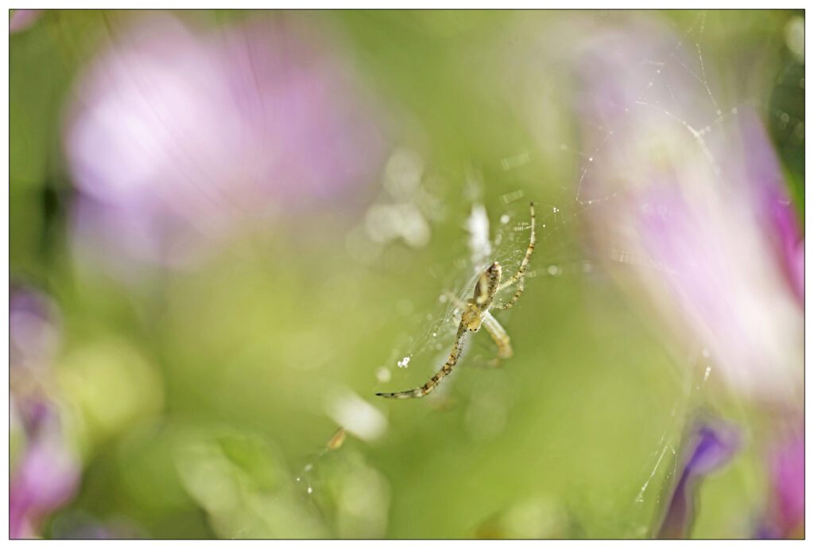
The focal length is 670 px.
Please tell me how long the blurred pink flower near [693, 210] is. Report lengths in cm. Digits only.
5.4
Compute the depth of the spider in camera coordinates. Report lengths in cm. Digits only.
7.7
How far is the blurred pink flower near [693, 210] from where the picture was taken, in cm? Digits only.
8.6
